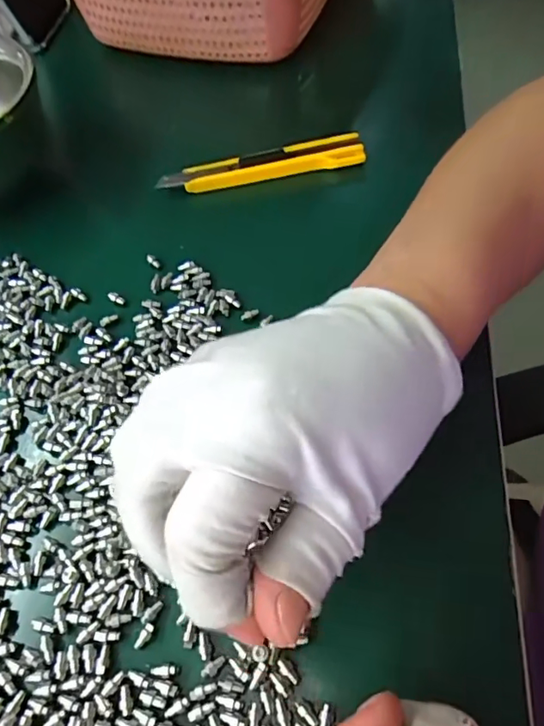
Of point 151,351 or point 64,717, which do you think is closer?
point 64,717

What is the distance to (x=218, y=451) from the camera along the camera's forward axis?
136 millimetres

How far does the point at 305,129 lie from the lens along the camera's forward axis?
1.515ft

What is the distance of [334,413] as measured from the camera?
14.4cm

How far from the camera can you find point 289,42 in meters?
0.396

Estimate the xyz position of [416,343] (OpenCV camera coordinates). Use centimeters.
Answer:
(4.7, -0.6, 17.0)

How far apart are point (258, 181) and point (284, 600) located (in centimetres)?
27.3

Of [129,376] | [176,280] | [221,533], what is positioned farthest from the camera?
[176,280]

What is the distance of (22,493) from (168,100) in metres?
0.328

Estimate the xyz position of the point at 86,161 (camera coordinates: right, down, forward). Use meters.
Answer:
(-0.140, -0.150, 0.415)

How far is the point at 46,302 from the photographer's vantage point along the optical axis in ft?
0.979

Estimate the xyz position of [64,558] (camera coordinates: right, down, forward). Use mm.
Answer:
(-86, 82, 216)

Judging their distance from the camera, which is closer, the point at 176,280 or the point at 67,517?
the point at 67,517

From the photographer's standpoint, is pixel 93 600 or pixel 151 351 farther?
pixel 151 351

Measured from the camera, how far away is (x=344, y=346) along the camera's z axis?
0.530ft

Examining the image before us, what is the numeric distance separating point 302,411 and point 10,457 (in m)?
0.169

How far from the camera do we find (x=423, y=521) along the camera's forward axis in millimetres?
220

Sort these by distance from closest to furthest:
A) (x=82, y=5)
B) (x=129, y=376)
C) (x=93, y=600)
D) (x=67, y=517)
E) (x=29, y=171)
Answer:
(x=93, y=600) → (x=67, y=517) → (x=129, y=376) → (x=29, y=171) → (x=82, y=5)

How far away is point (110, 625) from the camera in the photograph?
20.0cm

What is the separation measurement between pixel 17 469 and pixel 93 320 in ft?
0.286

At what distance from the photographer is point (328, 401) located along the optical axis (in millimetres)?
143

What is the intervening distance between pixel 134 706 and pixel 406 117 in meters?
0.385

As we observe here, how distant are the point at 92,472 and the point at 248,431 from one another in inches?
5.08
